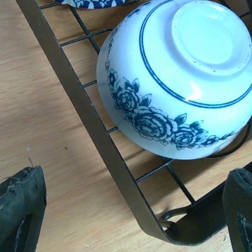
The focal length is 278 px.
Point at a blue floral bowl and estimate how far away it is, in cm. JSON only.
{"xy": [180, 77], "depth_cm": 14.9}
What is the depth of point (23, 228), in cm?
8.1
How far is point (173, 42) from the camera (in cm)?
14.9
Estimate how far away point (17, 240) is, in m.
0.079
